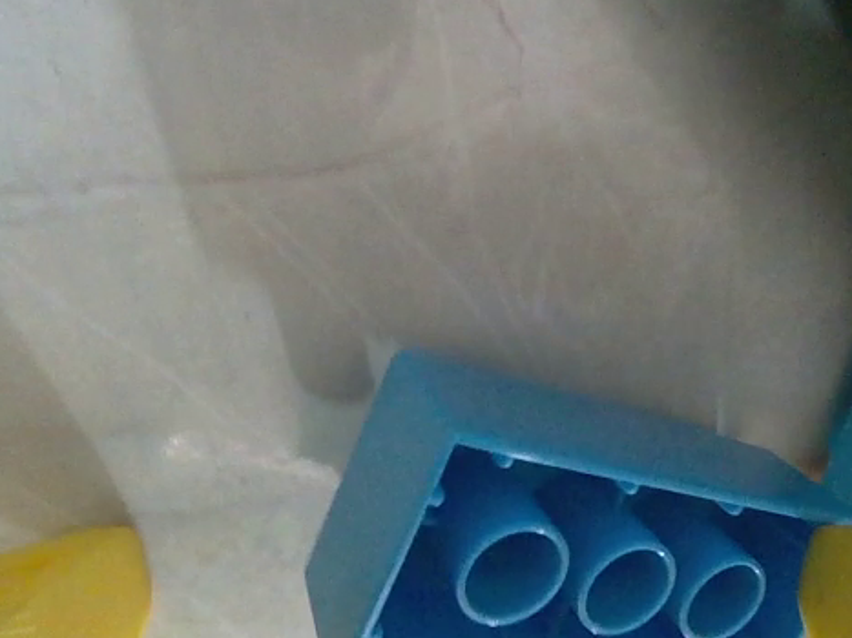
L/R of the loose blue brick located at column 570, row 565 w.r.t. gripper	Right.
